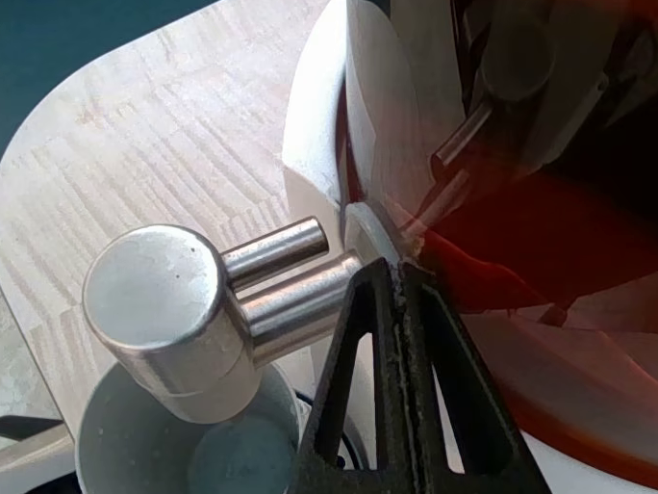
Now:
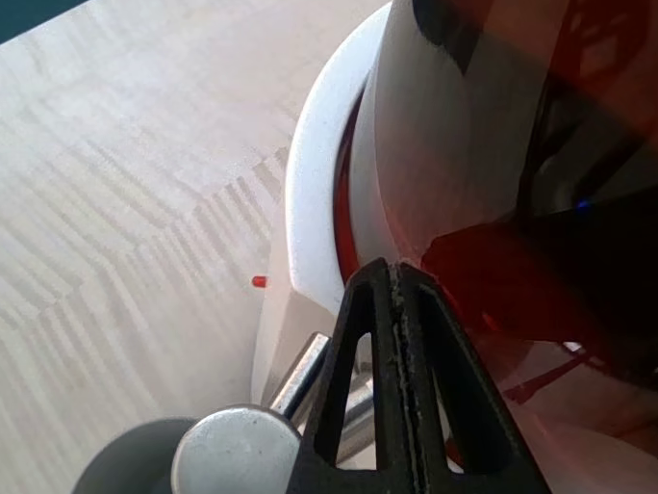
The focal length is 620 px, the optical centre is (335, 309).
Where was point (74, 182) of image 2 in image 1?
[183, 157]
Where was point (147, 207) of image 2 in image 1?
[246, 183]
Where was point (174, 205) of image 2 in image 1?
[271, 182]
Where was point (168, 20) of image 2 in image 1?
[289, 17]
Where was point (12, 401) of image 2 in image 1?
[101, 347]
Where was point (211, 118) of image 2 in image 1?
hidden
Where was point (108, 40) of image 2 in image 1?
[231, 35]
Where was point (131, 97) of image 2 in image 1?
[245, 84]
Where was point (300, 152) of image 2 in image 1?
[321, 42]
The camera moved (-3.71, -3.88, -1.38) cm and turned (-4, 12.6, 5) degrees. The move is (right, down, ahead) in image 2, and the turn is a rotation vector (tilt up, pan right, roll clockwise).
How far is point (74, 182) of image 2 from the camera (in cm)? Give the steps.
Same point in image 1: (183, 157)
Lens distortion: small
With the camera's turn undone = (183, 157) rotated by (4, -12.6, -5) degrees = (6, 116)
Parallax in x = 6 - 74 = -68 px
Pixels from centre = 6 - 335 = -329 px
Depth = (focal length · move right - pixels from centre · move ahead) / parallax = (620 · (-3.71) - (-329) · (-1.38)) / (-68) = (-2300.2 - 454.02) / (-68) = -2754.22 / (-68) = 40.5 cm
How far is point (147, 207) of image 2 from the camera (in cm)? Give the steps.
Same point in image 1: (246, 183)
Lens distortion: small
With the camera's turn undone = (246, 183) rotated by (4, -12.6, -5) degrees = (83, 143)
Parallax in x = 83 - 147 = -64 px
Pixels from centre = 83 - 335 = -252 px
Depth = (focal length · move right - pixels from centre · move ahead) / parallax = (620 · (-3.71) - (-252) · (-1.38)) / (-64) = (-2300.2 - 347.76) / (-64) = -2647.96 / (-64) = 41.4 cm
